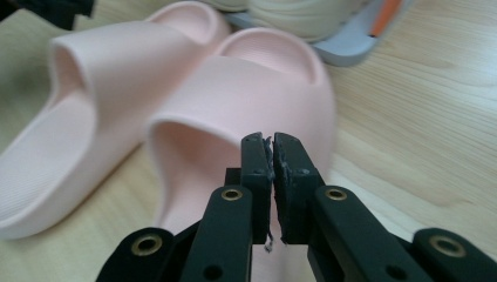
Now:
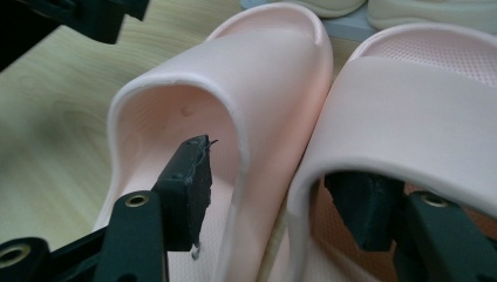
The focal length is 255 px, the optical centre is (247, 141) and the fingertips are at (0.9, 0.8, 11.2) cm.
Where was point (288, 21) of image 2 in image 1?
[197, 16]
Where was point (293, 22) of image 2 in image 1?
[200, 17]
